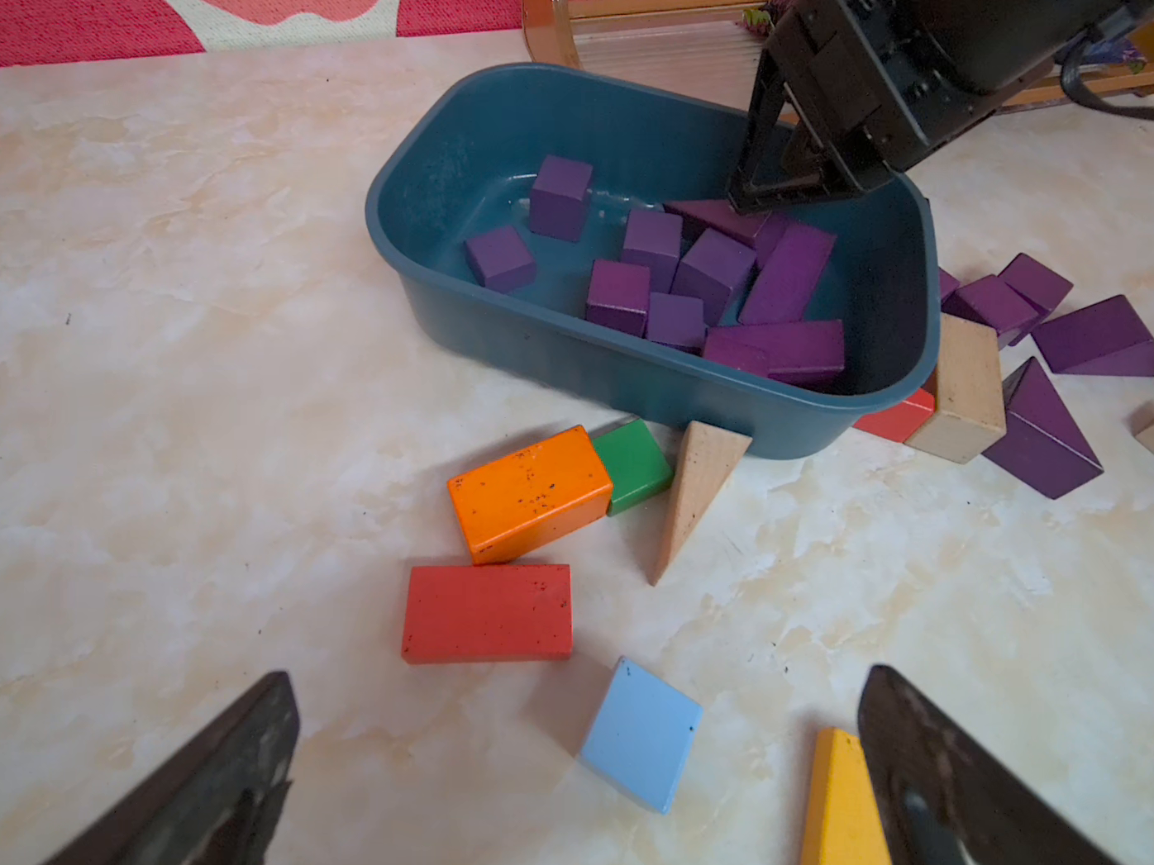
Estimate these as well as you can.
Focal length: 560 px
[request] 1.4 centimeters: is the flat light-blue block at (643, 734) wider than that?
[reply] Yep
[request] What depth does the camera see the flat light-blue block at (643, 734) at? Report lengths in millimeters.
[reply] Around 170 millimeters
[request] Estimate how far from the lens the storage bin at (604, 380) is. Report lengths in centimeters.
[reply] Around 23.8 centimeters
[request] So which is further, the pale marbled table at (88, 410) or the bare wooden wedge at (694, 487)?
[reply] The pale marbled table
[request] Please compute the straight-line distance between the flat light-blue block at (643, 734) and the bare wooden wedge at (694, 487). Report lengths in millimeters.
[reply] Around 82 millimeters
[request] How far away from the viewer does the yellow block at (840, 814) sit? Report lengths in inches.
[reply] Around 6.8 inches
